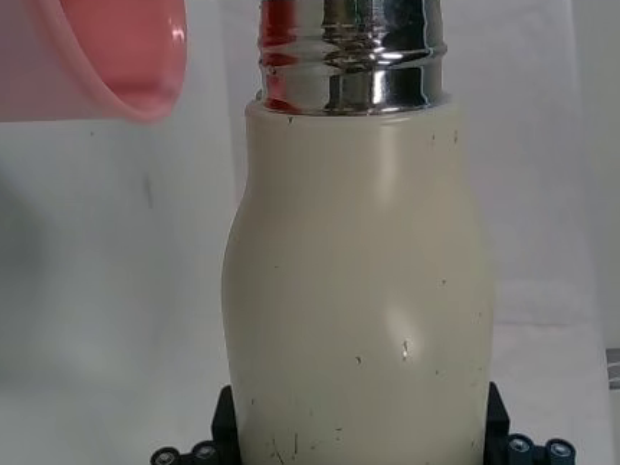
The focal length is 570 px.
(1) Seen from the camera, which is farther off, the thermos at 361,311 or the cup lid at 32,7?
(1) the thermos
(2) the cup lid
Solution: 1
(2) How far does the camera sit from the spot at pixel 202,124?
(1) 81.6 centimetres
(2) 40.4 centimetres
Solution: 2
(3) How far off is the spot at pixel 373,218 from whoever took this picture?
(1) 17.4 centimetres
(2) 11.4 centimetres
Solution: 2
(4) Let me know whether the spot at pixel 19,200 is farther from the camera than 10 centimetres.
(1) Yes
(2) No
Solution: 1
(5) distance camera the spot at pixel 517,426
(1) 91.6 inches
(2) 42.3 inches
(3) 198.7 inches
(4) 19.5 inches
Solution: 4
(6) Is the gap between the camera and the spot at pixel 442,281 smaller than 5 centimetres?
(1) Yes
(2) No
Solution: 2
